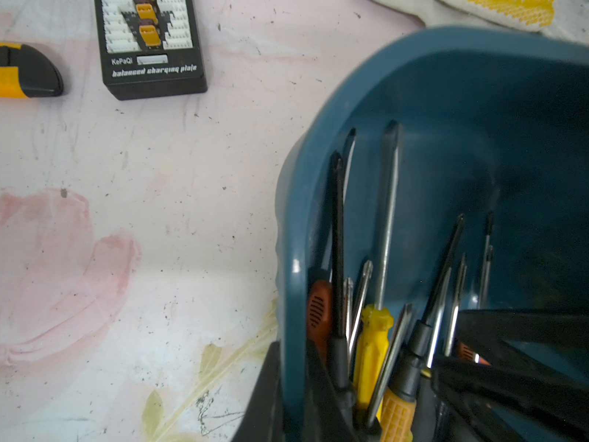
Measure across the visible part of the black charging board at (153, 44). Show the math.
Physical size ≈ 6.9 cm
Edge pixels: (99, 51), (198, 40)
Size in the image = √((198 − 99)² + (51 − 40)²) = 100 px
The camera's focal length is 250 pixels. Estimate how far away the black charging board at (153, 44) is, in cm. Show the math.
Depth = focal length × physical size / size in the image = 250 × 6.9 / 100 = 17.2 cm
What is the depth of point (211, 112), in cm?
19.9
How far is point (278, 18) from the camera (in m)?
0.221
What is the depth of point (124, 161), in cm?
18.4
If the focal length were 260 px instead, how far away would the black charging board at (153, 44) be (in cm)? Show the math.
Depth = focal length × physical size / size in the image = 260 × 6.9 / 100 = 17.9 cm
